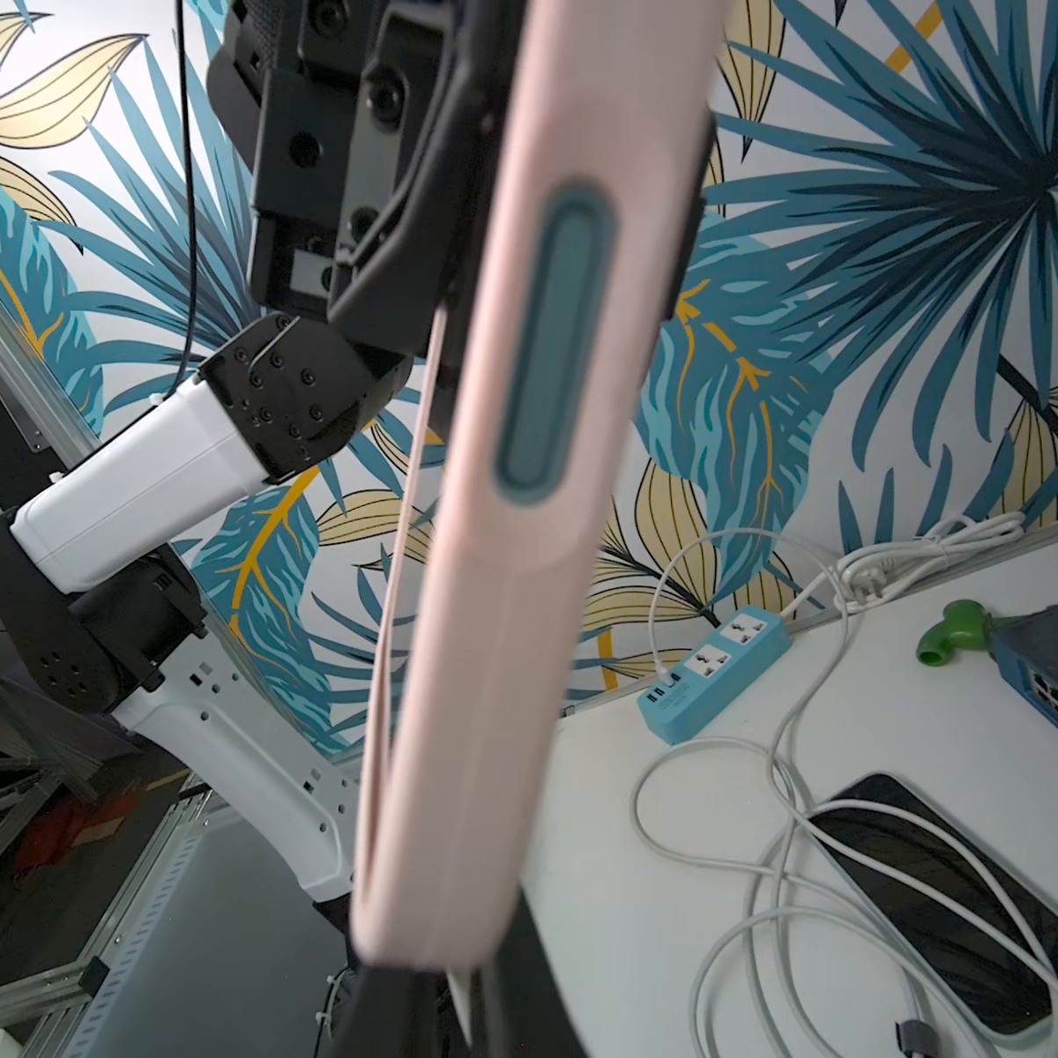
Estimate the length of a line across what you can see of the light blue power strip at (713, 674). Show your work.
Physical span ≈ 16.5 cm
Endpoints: (651, 730), (780, 617)
Span in the image = √((780 − 651)² + (730 − 617)²) = 171 px
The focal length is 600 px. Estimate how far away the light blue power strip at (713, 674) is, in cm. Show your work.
Depth = focal length × physical span ÷ span in the image = 600 × 16.5 ÷ 171 = 57.9 cm
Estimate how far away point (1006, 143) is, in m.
0.49
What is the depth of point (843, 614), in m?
0.57
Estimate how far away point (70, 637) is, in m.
0.35
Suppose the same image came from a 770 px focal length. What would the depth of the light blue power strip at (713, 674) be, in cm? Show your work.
Depth = focal length × physical span ÷ span in the image = 770 × 16.5 ÷ 171 = 74.3 cm
